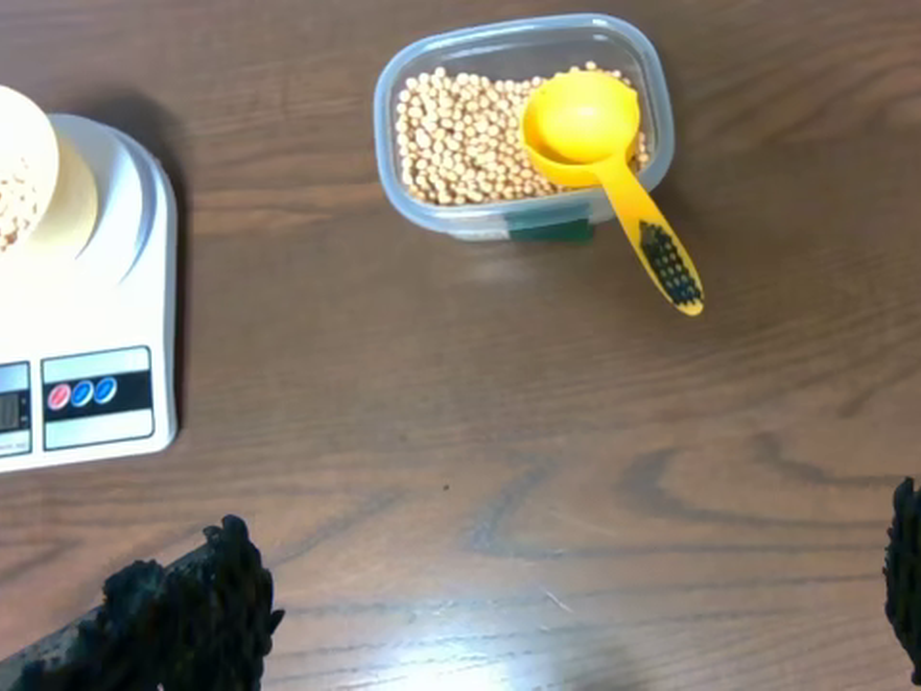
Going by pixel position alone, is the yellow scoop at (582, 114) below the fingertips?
Nope
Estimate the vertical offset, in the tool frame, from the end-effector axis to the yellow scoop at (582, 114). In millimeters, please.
Up: 43 mm
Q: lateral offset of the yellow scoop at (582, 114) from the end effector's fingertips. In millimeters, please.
Right: 12 mm
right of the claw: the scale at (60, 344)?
Nope
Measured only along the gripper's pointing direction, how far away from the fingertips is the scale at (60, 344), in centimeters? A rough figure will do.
~26 cm
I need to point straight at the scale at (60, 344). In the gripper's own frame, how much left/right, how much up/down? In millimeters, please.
Left: 297 mm, down: 83 mm
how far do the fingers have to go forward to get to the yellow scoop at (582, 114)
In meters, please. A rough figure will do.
~0.29 m
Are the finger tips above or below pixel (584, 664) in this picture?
Above
